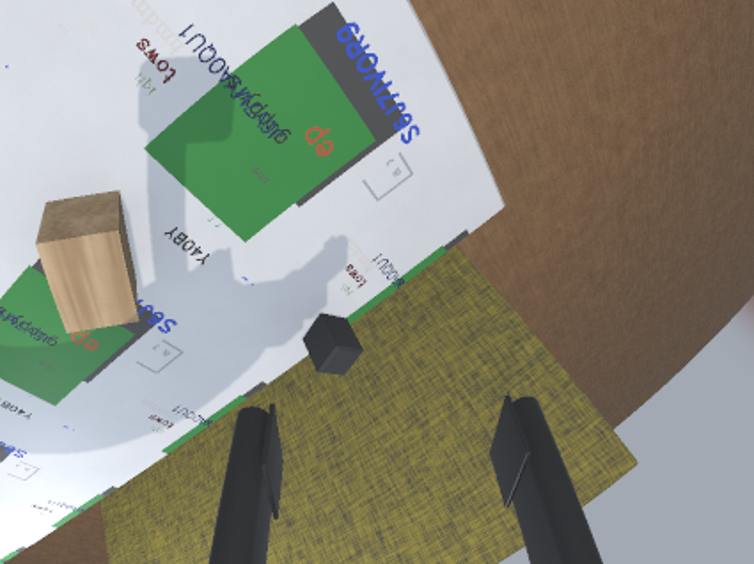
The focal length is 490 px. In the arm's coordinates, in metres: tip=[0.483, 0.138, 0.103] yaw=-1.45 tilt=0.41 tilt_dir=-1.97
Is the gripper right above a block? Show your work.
Block: at (89, 261)
Spot straight below the gripper: (251, 159)
Offset right in the picture ≈ -0.074 m
Offset up in the picture ≈ -0.009 m
Picture right, in the arm's axes = (cos(yaw), sin(yaw)) = (cos(-1.45), sin(-1.45)) = (0.121, -0.993)
Picture up, in the arm's axes = (-sin(yaw), cos(yaw)) = (0.993, 0.121)
Move = offset right · picture right + offset up · picture up = -0.074 · (0.121, -0.993) + (-0.009) · (0.993, 0.121) = (-0.018, 0.072) m
New position = tip + move = (0.483, 0.138) + (-0.018, 0.072) = (0.465, 0.210) m
Distance to move = √((-0.018)² + 0.072²) = 0.074 m
Lined up (within 0.02 m)? 0.074 ≥ 0.02, so no
